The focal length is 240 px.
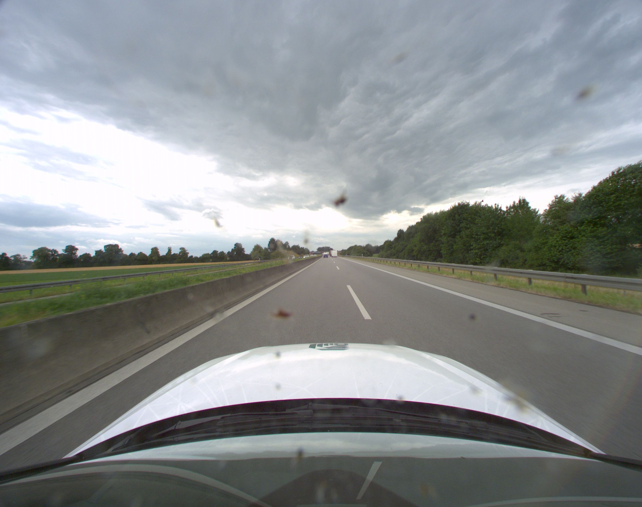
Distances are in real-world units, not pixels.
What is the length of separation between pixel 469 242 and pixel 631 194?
80.0ft

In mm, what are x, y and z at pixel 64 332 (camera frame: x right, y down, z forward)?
(-3268, 998, 3009)

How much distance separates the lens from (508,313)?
5748mm

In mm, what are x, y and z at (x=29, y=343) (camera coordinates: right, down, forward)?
(-3264, 998, 2652)

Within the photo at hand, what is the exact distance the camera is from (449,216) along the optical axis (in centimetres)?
5781

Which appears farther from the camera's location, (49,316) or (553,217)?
(553,217)

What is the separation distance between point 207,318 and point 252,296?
288 cm

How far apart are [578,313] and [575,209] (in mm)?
37780

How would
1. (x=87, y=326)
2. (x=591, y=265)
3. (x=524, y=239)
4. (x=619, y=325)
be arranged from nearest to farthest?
(x=87, y=326)
(x=619, y=325)
(x=591, y=265)
(x=524, y=239)

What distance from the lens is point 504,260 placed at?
134ft

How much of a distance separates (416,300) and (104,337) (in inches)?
281

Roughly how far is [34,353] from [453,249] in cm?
6296

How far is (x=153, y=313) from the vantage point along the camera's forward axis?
446cm

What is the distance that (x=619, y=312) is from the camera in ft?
18.5

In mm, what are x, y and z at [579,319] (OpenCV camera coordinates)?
(5348, 1411, 5060)

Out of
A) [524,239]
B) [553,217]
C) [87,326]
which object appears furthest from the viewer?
[524,239]

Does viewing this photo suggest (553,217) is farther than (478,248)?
No

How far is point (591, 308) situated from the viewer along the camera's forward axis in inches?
236

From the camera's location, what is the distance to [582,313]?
221 inches

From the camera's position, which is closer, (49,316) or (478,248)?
(49,316)

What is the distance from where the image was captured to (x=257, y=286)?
408 inches

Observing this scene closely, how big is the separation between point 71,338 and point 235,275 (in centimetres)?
552

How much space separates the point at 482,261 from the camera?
46.9m
